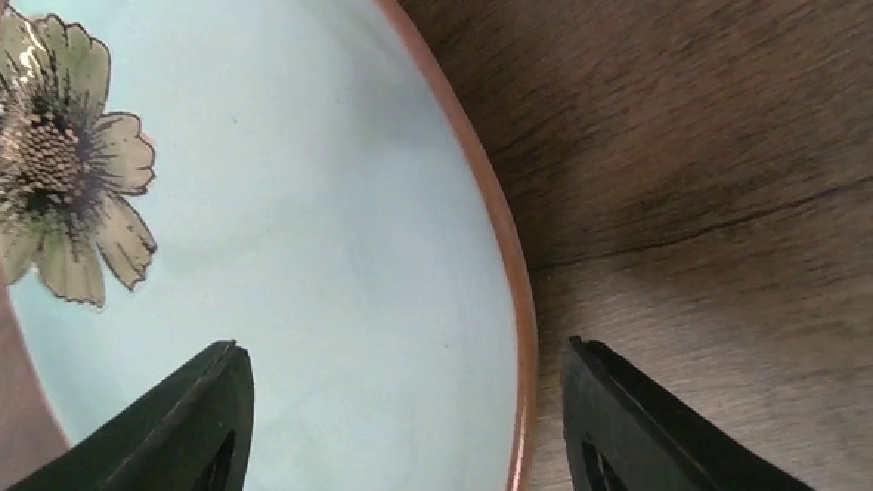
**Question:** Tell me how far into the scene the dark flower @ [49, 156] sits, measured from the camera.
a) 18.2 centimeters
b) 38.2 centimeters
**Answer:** a)

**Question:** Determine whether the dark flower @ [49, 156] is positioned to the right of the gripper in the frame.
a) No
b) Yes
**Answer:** a)

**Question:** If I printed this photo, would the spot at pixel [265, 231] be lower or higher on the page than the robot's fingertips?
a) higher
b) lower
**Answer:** a)

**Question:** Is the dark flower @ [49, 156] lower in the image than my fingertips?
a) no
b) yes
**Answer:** a)

